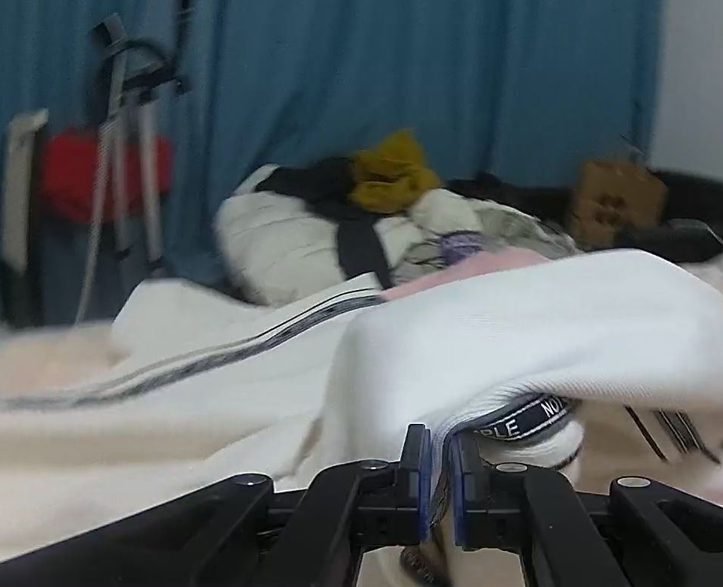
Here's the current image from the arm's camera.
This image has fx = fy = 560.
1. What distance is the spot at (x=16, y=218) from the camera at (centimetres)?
Somewhere near 125.5 cm.
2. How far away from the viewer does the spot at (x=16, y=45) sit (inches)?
The spot at (x=16, y=45) sits about 54.7 in away.
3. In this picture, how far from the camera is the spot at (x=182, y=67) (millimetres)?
Depth: 1596 mm.
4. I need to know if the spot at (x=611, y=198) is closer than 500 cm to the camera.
Yes.
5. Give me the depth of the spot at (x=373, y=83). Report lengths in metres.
Roughly 1.799 m from the viewpoint.
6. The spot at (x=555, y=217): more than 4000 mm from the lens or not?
No.
